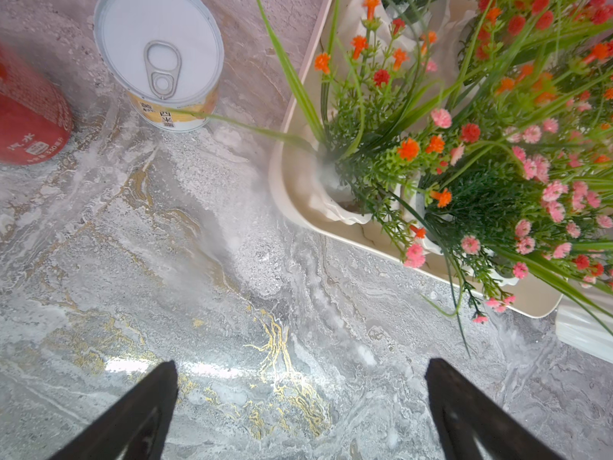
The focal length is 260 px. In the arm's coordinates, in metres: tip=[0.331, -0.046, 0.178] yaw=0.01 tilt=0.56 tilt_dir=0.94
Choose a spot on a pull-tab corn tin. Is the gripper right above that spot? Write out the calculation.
Pull-tab corn tin: pixel (161, 63)
Where the gripper would land: (242, 277)
Error right in the picture ~ -0.060 m
Error up in the picture ~ 0.148 m
Picture right, in the arm's axes = (cos(yaw), sin(yaw)) = (cos(0.01), sin(0.01)) = (1.000, 0.010)
Picture up, in the arm's axes = (-sin(yaw), cos(yaw)) = (-0.010, 1.000)
Move = error right * picture right + error up * picture up = -0.060 * (1.000, 0.010) + 0.148 * (-0.010, 1.000) = (-0.061, 0.147) m
New position = tip + move = (0.331, -0.046) + (-0.061, 0.147) = (0.270, 0.101) m
Length of the move = sqrt((-0.061)**2 + 0.147**2) = 0.159 m
Lined up (within 0.02 m)? 0.159 >= 0.02, so no
